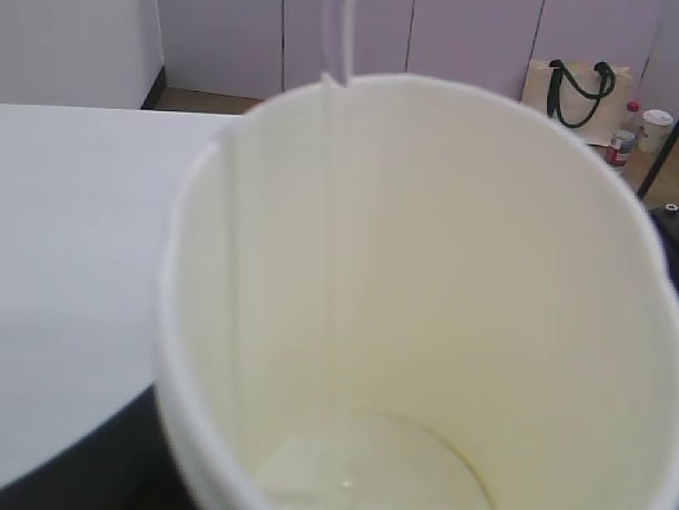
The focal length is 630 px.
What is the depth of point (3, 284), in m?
0.316
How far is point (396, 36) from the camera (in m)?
2.017
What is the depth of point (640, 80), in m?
2.191
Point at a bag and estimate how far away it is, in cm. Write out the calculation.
Position in the image: (585, 96)
Opposite edges: (525, 88), (625, 108)
Size in pixels = √((625 − 525)² + (108 − 88)²) = 102 px
True size ≈ 36.0 cm
Depth = focal length × true size / size in pixels = 630 × 36.0 / 102 = 222.4 cm
